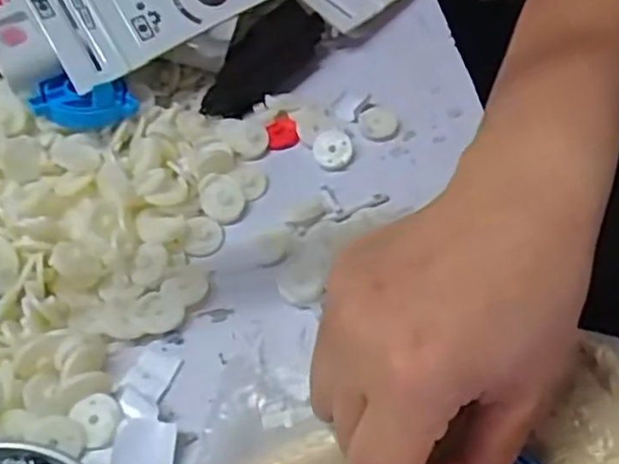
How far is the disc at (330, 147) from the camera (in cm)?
40.3
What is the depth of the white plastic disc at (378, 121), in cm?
41.5
